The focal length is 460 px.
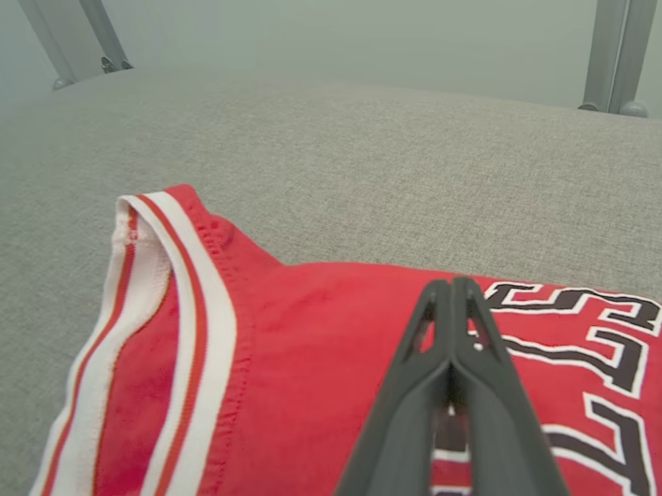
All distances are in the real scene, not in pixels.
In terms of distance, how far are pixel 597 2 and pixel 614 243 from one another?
1.507ft

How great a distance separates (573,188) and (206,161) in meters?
0.238

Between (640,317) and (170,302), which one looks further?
(170,302)

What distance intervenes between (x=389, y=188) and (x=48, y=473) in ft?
0.634

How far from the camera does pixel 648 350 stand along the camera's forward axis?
12.2 centimetres

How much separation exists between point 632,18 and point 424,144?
0.406m

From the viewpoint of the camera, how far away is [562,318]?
0.137m

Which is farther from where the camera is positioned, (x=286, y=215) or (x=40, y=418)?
(x=286, y=215)

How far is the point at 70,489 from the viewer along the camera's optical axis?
154 millimetres

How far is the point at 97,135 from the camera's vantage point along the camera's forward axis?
1.322 ft

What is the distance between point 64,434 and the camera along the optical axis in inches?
6.44

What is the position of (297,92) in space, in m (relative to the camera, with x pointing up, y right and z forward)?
(0.132, -0.027, 0.405)

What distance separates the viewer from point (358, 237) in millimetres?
240

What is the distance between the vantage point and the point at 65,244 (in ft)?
0.955

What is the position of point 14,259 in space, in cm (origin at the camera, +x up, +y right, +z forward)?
(-0.6, -17.3, 29.2)

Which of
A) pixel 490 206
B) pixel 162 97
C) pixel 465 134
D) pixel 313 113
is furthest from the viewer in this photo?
pixel 162 97

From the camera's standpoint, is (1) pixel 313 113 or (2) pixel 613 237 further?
(1) pixel 313 113

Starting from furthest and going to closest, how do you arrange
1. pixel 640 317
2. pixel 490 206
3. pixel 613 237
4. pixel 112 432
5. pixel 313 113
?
pixel 313 113
pixel 490 206
pixel 613 237
pixel 112 432
pixel 640 317

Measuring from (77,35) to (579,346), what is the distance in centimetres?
108.3

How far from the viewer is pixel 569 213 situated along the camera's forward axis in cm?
22.0

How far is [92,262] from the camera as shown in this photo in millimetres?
273

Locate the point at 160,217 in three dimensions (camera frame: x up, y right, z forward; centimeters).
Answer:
(1.1, -6.3, 18.9)

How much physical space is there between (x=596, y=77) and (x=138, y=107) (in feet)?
1.742
